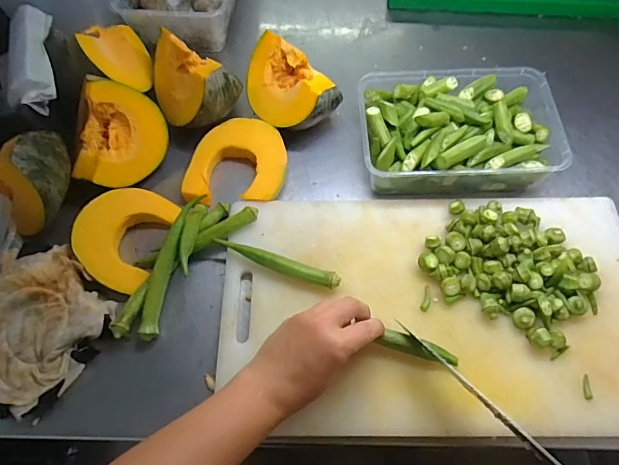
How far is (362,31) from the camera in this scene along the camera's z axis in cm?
67.2

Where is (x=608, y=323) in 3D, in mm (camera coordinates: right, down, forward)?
(301, 91, 454)

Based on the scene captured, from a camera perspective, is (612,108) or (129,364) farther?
(612,108)

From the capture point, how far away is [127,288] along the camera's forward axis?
48.5cm

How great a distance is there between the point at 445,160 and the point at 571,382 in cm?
24.9

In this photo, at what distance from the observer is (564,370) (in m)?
0.43

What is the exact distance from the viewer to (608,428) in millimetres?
416

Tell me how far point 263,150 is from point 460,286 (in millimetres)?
274

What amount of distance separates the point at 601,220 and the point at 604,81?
0.24 meters

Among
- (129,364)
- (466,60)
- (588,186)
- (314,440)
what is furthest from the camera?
(466,60)

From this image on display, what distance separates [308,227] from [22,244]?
0.30m

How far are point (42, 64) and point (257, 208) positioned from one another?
0.30 metres

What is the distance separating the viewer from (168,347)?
0.47m

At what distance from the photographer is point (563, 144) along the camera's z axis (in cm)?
50.5

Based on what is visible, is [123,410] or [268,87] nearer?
[123,410]

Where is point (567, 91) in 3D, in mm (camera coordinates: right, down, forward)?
(350, -191, 610)

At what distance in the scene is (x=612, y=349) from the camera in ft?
1.45

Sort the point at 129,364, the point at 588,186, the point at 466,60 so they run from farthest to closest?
the point at 466,60, the point at 588,186, the point at 129,364

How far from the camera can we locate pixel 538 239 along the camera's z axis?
0.48 meters

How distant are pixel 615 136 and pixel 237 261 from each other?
0.50 meters

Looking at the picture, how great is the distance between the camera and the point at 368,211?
517mm

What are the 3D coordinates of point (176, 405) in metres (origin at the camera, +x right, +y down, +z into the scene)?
(-0.132, 0.172, 0.447)

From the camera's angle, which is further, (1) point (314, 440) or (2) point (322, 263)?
(2) point (322, 263)
